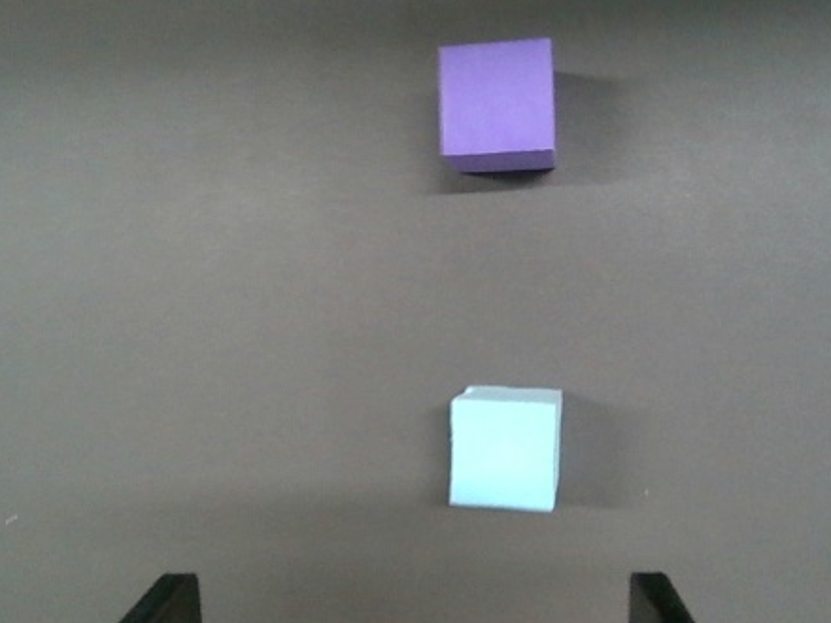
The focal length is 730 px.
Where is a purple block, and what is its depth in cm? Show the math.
Position in the image: (495, 84)
Edge pixels: (494, 44), (499, 170)
Apparent span = √((499 - 494)² + (170 - 44)²) = 126 px
True span ≈ 6.8 cm
Distance from the camera = focal length · true span / apparent span = 730 · 6.8 / 126 = 39.4 cm
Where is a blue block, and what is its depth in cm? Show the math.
Position in the image: (505, 427)
Edge pixels: (452, 446), (557, 450)
Apparent span = √((557 - 452)² + (450 - 446)²) = 105 px
True span ≈ 5.9 cm
Distance from the camera = focal length · true span / apparent span = 730 · 5.9 / 105 = 41.0 cm
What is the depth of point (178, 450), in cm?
50.2
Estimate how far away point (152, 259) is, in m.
0.496
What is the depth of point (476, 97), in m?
0.395
